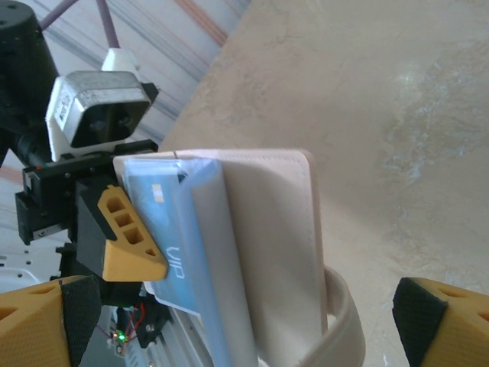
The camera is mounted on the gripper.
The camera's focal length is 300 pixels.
Input: How far back from the lens is the light blue credit card @ column 170, row 245?
Output: 17.9 centimeters
Input: Please say if the light blue credit card @ column 170, row 245 is on the left or right of the tool.
Output: Left
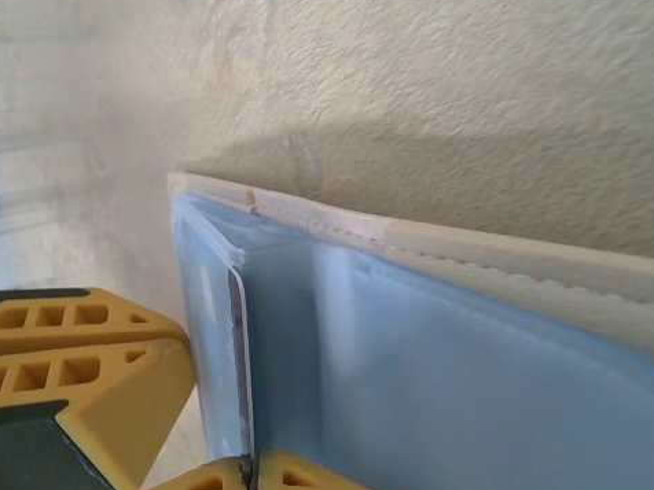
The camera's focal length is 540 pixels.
Input: How far back from the lens is the VIP card @ column 243, row 371?
Output: 10.1 centimeters
